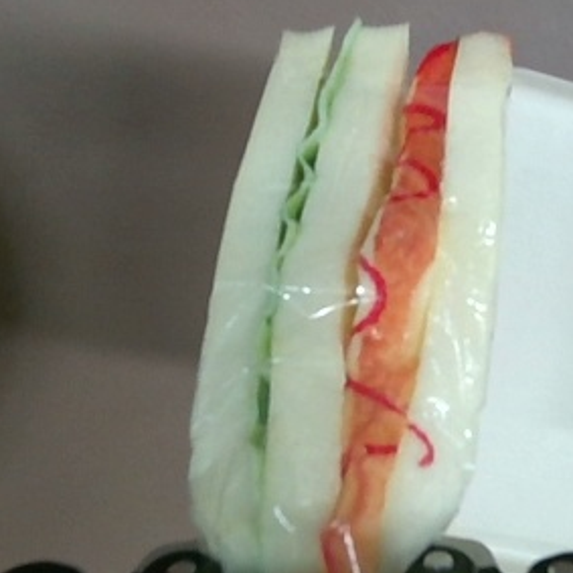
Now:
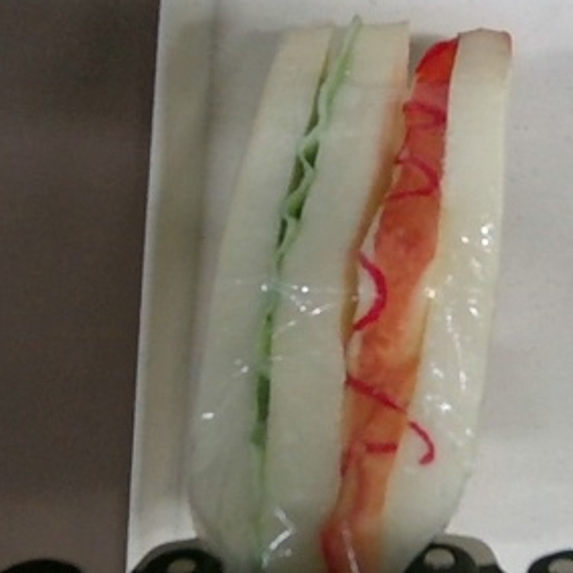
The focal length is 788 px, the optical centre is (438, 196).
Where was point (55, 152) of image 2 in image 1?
hidden
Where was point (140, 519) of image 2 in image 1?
hidden
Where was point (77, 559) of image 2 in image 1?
hidden
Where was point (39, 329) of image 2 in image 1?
hidden
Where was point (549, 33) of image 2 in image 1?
out of view
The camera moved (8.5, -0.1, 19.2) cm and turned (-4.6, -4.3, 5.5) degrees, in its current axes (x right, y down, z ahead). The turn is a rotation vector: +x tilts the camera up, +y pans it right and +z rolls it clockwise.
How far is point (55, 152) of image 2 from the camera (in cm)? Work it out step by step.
In image 1: hidden, so can't triangulate
Depth by eye ≈ 20.1 cm
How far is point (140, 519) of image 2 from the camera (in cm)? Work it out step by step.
In image 1: hidden, so can't triangulate
Depth by eye ≈ 22.3 cm
